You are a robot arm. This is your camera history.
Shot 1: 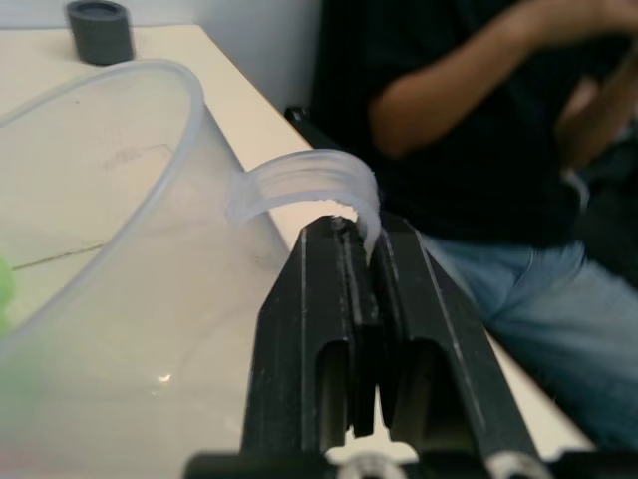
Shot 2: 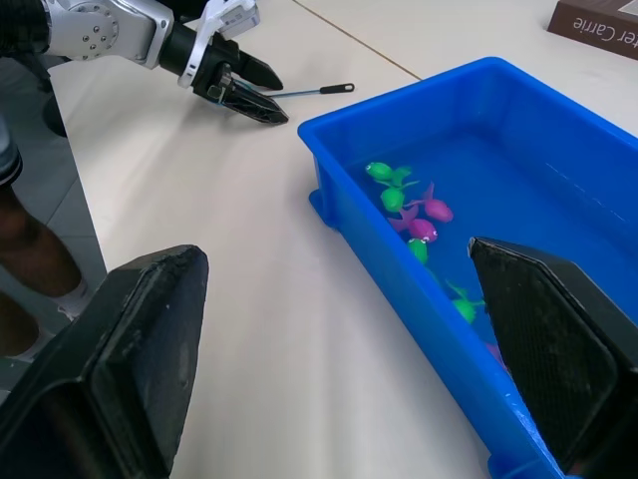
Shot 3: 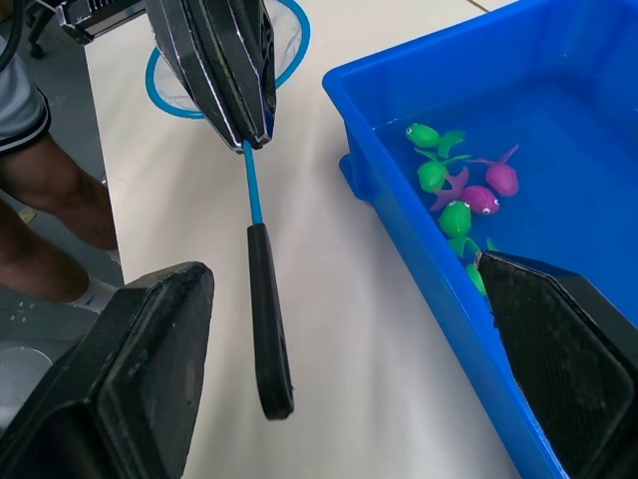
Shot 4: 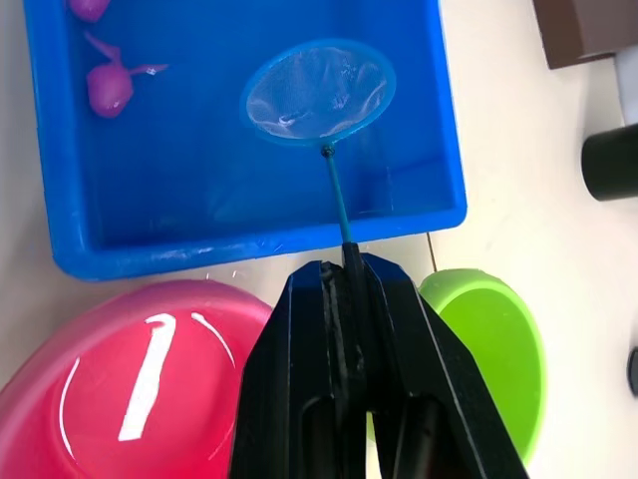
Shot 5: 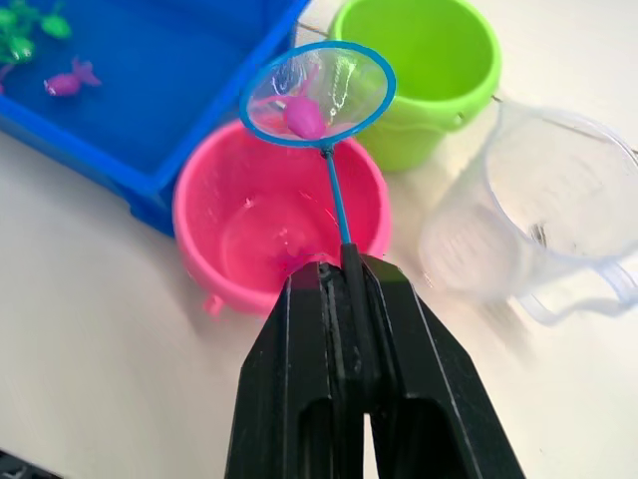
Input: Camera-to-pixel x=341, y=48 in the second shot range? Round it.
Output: 51 cm.
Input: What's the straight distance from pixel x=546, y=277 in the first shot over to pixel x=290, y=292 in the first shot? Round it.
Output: 72 cm.
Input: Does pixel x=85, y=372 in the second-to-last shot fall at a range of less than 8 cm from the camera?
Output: Nope.
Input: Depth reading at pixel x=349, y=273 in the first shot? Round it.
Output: 7 cm.
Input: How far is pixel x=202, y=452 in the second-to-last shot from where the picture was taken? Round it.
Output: 20 cm.
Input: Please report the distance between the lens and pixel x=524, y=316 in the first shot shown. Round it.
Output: 64 cm.
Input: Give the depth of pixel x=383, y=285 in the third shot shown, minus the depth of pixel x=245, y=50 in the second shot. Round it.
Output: -27 cm.
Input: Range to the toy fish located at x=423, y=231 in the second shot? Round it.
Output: 28 cm.
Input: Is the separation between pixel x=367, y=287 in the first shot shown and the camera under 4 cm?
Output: Nope.
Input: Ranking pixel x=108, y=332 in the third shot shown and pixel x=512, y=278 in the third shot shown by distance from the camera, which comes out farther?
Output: Pixel x=512, y=278 in the third shot shown.
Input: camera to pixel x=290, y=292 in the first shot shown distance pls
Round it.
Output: 6 cm.
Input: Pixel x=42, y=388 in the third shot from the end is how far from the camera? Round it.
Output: 5 cm.
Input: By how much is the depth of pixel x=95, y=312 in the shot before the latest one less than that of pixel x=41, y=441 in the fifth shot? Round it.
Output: 9 cm.
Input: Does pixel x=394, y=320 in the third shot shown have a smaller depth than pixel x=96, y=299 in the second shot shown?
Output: Nope.
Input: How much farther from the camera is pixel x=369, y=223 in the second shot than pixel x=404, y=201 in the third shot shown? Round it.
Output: 6 cm.
